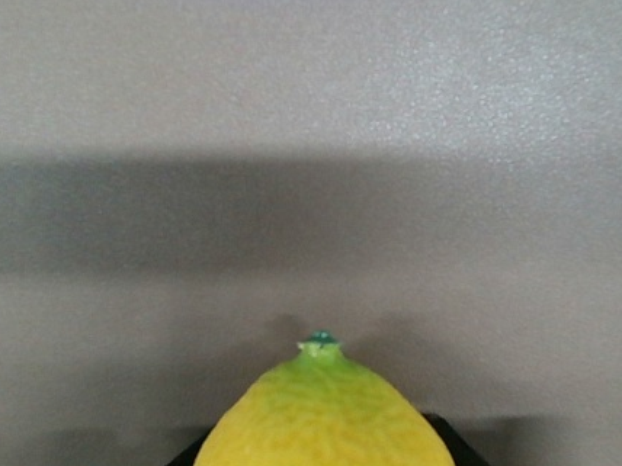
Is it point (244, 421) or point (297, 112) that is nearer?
point (244, 421)

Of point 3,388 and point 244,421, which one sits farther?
point 3,388

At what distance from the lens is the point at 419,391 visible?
0.142 metres

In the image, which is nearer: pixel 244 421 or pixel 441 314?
pixel 244 421

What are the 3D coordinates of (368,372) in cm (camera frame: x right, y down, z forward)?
(1.3, 3.1, 12.3)

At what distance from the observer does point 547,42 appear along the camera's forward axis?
0.417 feet

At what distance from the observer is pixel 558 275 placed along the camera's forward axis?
0.442 feet

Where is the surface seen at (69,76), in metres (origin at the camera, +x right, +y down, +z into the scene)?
(-0.056, -0.037, 0.138)

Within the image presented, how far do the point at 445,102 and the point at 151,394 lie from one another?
0.103 metres

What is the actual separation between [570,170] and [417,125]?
3.9 centimetres

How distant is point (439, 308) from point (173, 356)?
0.222ft

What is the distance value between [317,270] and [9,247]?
7.5cm

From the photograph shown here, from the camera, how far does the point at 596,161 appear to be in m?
0.130

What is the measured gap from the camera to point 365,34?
13.0 cm

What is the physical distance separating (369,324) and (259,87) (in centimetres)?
6.3

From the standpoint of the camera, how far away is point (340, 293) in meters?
0.140

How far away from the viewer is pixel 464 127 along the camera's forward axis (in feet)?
0.431

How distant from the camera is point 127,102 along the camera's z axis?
0.137 meters

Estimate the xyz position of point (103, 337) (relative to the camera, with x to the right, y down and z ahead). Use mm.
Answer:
(-51, 26, 146)

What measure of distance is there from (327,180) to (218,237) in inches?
1.18

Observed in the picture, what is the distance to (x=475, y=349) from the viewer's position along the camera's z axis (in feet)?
0.456
